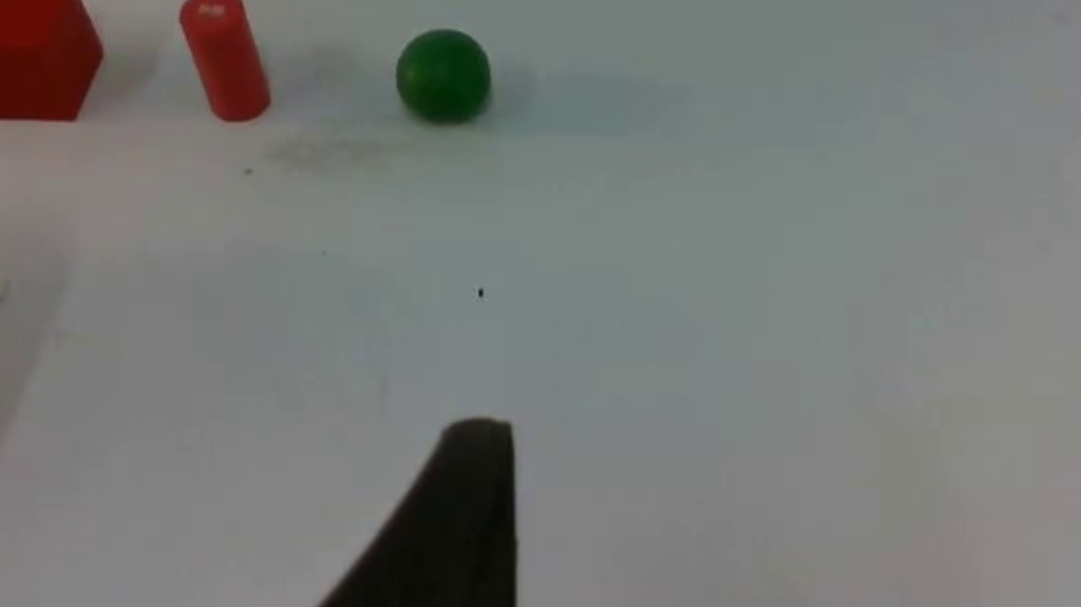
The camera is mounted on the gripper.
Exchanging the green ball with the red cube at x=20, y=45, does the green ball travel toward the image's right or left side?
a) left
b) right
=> a
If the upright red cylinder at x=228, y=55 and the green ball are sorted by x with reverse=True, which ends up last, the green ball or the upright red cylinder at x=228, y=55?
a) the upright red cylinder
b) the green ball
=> a
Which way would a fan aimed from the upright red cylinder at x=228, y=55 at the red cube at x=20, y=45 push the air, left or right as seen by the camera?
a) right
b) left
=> b
